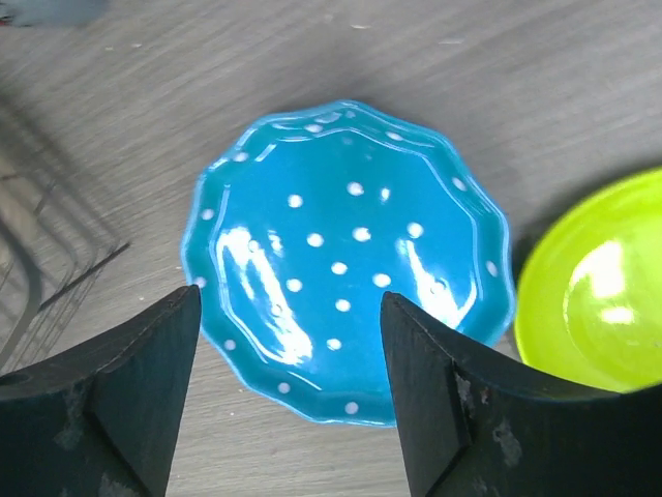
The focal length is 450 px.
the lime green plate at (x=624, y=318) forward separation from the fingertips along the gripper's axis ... 4 cm
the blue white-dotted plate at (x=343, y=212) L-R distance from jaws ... 3 cm to the right
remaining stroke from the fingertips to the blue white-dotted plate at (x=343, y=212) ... 10 cm
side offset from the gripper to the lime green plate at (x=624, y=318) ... 18 cm to the right
